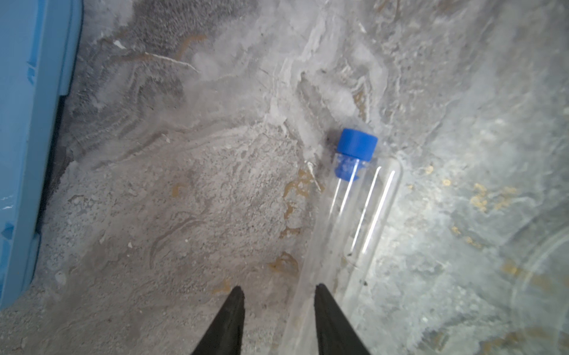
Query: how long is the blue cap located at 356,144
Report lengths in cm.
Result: It's 1.5 cm long.
